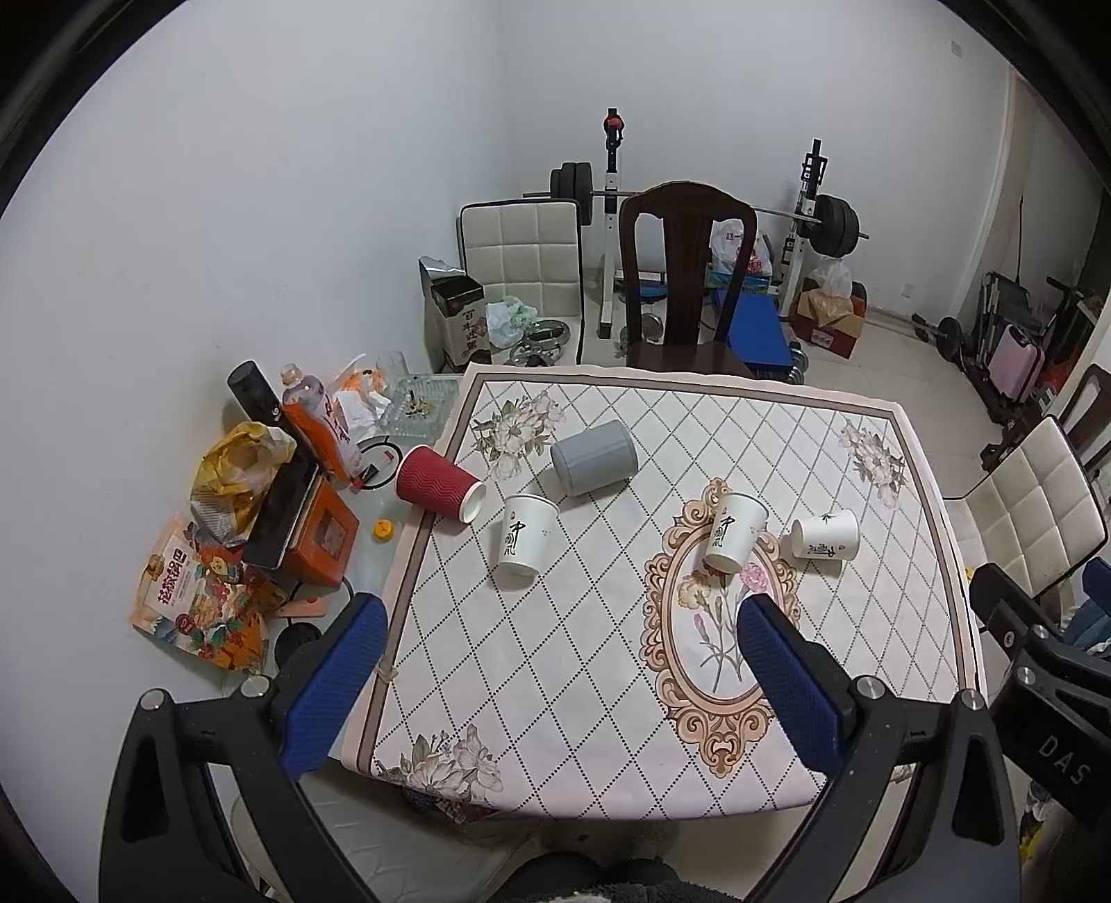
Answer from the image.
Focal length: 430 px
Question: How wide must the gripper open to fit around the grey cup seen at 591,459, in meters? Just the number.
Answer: 0.078

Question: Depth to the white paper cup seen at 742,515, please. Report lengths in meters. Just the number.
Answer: 0.506

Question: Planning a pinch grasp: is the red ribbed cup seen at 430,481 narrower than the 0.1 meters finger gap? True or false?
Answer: true

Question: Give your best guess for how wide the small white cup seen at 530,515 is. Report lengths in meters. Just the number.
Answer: 0.057

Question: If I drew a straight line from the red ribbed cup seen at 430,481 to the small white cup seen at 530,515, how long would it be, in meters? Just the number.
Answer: 0.148

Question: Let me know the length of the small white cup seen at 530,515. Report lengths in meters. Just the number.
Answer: 0.098

